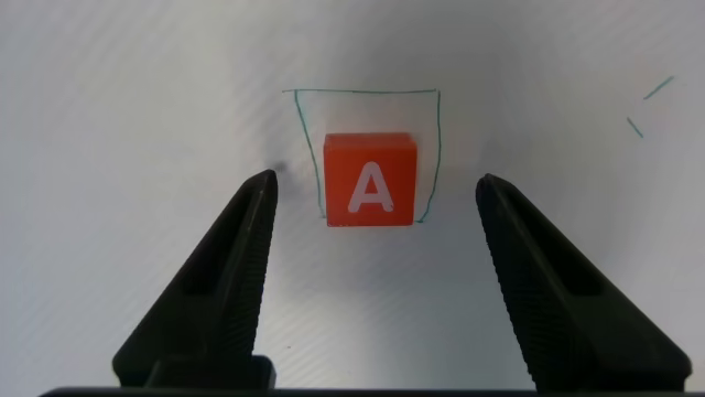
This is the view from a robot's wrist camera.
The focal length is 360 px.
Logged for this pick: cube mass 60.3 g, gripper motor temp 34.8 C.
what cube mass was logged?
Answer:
60.3 g
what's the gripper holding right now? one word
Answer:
Nothing
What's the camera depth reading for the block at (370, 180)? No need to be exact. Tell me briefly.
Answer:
The distance between the lens and the block at (370, 180) is 11 cm.
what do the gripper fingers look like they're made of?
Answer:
They look like black plastic or rubber with ridged inner faces.
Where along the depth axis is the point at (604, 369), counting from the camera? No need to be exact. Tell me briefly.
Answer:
The point at (604, 369) has a depth from the camera of 6 cm.
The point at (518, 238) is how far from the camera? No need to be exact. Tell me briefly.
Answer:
From where the picture was taken, the point at (518, 238) is about 9 cm away.
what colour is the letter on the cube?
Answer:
white or pale pink
